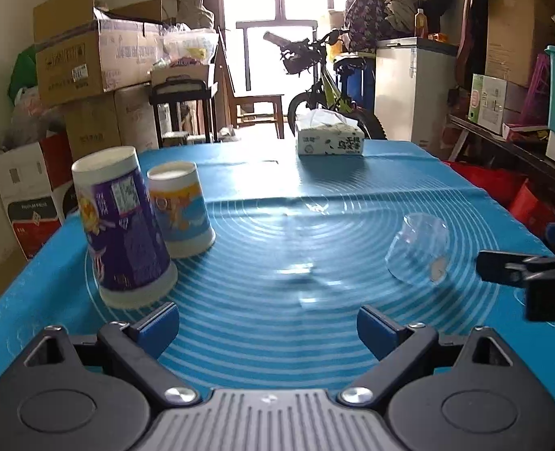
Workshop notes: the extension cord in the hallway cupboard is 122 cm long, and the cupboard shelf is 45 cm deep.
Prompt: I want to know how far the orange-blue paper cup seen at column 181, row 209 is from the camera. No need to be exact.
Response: Somewhere near 28cm.

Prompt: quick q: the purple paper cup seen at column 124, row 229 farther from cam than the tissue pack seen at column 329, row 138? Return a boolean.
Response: False

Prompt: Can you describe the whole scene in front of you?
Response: A blue-covered table has patterned paper cups on the left, a clear cup on the right and a tissue pack near the far edge. Behind it, a bicycle stands near a bright window, with cardboard boxes stacked to the left and more clutter on the right.

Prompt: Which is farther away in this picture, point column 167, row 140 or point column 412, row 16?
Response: Point column 412, row 16, it's more distant.

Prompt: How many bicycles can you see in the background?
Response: One bicycle

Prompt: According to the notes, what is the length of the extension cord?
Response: 122 cm

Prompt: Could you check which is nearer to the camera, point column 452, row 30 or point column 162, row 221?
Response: Point column 162, row 221 is nearer.

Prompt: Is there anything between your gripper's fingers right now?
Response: No, the gripper is open and isn't holding anything.

